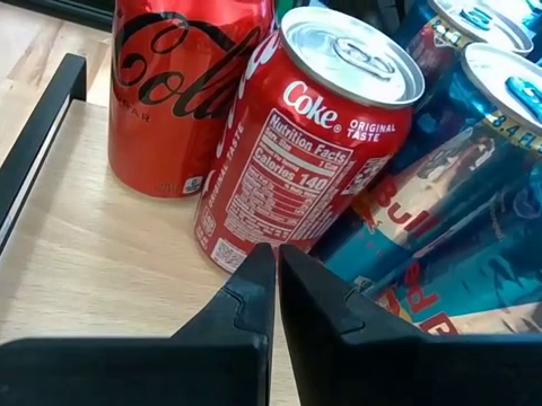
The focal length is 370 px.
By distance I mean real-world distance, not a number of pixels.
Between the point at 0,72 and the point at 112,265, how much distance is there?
38.1cm

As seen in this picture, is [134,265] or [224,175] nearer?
[224,175]

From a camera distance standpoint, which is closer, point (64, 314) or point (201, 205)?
point (64, 314)

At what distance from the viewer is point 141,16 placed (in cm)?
12.6

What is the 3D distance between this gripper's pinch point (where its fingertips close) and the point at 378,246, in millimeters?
61

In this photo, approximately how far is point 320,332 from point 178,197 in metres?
0.16

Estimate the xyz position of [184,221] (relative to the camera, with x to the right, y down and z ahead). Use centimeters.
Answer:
(-5.0, 1.1, 20.7)

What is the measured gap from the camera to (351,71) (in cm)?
12.9

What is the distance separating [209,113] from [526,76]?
12.2cm

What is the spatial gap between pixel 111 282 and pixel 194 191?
6.6 cm

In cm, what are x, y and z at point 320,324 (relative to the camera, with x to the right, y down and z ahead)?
(0.9, 2.2, 6.8)

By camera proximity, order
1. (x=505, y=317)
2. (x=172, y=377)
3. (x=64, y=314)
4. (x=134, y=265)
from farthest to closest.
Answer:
(x=134, y=265)
(x=64, y=314)
(x=505, y=317)
(x=172, y=377)

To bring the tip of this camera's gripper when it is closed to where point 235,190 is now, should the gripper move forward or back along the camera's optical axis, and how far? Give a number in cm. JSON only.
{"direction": "forward", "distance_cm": 4.7}

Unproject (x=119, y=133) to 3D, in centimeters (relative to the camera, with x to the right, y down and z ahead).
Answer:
(-7.5, -3.4, 17.6)

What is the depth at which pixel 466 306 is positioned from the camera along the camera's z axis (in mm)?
123

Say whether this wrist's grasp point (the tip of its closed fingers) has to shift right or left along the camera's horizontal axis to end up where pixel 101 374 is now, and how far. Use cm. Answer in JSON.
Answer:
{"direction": "left", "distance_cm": 1.9}

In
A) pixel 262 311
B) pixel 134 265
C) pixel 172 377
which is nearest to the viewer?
pixel 172 377

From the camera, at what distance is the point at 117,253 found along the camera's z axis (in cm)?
18.2

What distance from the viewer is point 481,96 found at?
118mm

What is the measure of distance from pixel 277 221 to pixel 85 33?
1.658 ft

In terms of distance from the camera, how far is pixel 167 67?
0.14 metres

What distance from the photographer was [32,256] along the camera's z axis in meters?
0.17

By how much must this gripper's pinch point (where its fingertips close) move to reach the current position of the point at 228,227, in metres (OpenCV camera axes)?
(-0.024, -0.006, 0.061)

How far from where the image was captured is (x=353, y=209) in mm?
167

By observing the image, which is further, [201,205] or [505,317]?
[201,205]

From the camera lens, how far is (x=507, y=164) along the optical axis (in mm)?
118

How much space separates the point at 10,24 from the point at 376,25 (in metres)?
0.50
